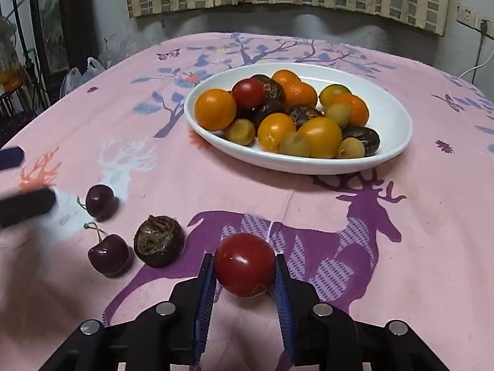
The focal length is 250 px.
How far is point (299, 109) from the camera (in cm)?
23.5
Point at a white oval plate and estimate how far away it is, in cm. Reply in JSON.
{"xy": [394, 110], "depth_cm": 25.2}
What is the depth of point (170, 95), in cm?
35.5
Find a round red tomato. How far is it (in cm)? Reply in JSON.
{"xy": [246, 265], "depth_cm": 11.0}
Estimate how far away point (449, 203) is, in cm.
18.1
